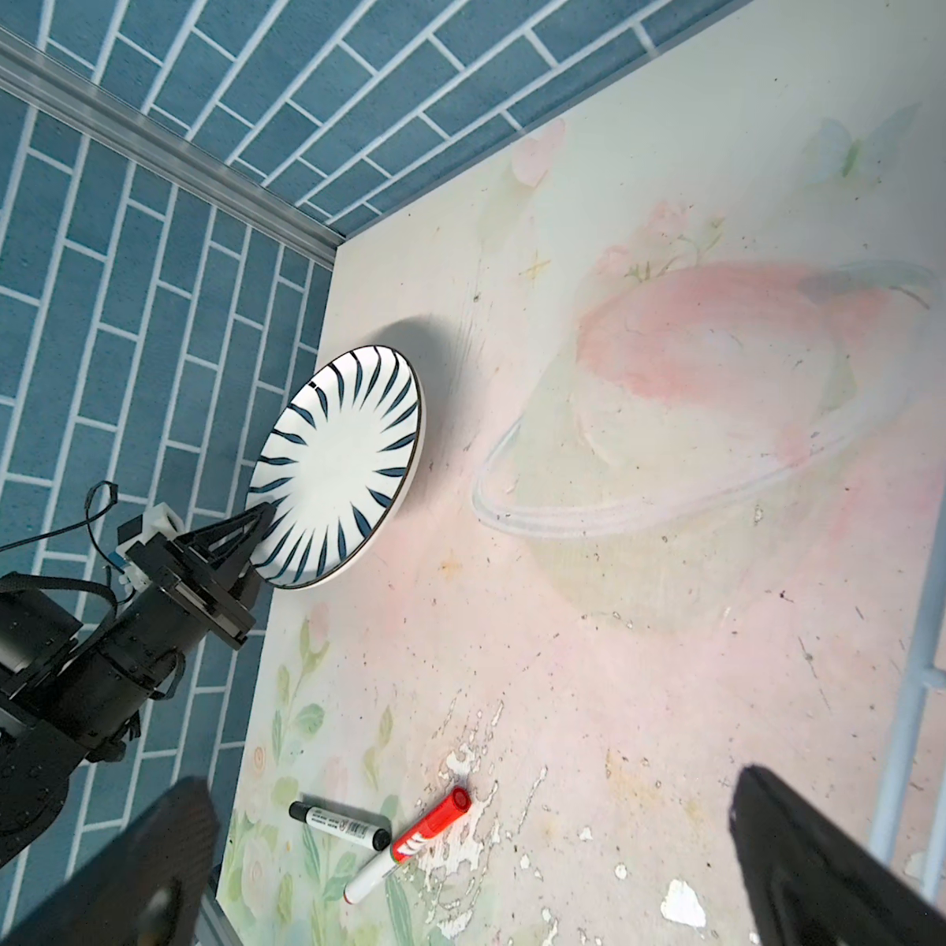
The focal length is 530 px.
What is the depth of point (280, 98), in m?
0.487
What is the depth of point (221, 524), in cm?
43.9
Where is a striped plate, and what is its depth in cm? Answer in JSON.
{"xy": [334, 467], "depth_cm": 46.1}
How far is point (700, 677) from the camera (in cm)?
26.6
